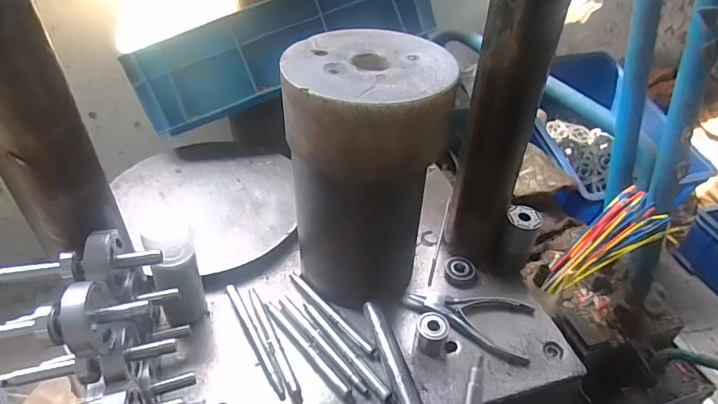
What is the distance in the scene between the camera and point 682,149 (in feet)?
1.55

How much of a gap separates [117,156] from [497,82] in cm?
82.8

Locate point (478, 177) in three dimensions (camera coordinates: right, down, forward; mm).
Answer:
(128, -26, 503)

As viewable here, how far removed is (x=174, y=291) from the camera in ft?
1.37

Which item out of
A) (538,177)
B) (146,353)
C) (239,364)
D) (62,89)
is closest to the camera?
(62,89)

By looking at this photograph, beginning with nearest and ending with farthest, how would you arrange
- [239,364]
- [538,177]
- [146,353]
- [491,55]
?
[146,353], [491,55], [239,364], [538,177]

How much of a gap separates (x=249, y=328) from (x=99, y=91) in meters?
0.68

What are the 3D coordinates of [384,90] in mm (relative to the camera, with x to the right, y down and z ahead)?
(19, -85, 355)

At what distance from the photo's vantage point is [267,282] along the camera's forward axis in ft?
1.73

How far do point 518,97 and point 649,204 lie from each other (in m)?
0.21

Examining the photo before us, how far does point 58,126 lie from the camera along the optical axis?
1.103 ft

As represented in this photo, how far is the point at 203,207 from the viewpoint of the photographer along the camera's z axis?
1.968ft

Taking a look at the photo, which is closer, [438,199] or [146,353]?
[146,353]

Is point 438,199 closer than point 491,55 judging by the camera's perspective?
No

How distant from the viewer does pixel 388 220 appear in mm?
448

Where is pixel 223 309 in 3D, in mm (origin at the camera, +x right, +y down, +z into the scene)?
(-145, 115, 505)

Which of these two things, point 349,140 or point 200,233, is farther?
point 200,233

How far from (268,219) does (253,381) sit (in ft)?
0.67

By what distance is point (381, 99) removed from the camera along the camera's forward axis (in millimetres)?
342

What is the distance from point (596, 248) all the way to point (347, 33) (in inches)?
15.08

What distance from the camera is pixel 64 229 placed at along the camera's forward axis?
1.217ft

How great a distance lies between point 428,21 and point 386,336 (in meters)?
0.47

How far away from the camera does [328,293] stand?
495mm
